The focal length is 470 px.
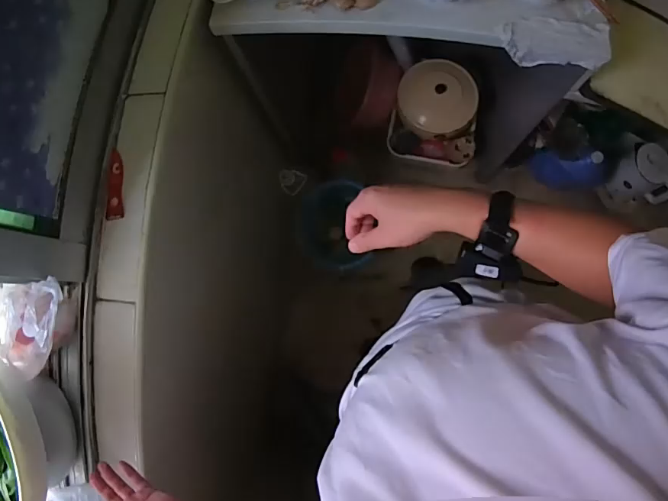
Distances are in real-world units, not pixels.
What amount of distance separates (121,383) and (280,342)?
754mm

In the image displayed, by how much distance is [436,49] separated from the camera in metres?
1.308

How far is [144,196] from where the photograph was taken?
0.598 meters

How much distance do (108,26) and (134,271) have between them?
343 mm

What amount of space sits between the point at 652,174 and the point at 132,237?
1.214 m

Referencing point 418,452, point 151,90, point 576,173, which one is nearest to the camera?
point 418,452

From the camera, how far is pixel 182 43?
0.615 meters

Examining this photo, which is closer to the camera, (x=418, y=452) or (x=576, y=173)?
(x=418, y=452)

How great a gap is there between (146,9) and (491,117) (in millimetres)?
941

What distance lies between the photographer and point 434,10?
575mm

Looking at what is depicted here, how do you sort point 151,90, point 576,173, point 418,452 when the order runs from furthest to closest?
point 576,173, point 151,90, point 418,452

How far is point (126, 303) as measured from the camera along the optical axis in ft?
1.921

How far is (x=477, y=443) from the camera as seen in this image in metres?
0.251

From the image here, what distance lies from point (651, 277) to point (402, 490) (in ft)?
0.748

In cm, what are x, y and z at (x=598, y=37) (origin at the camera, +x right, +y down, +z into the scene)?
(37.3, -32.4, 55.6)

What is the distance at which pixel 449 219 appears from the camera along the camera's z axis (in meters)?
0.436

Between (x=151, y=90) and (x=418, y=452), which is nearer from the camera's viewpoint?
(x=418, y=452)

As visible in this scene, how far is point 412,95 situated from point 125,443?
1.047 metres

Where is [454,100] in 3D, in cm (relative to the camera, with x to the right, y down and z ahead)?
(30.2, -39.3, 114.4)

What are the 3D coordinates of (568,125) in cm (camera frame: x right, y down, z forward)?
(60.9, -34.3, 109.7)

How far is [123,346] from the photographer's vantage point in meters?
0.582

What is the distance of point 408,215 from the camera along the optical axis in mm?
464
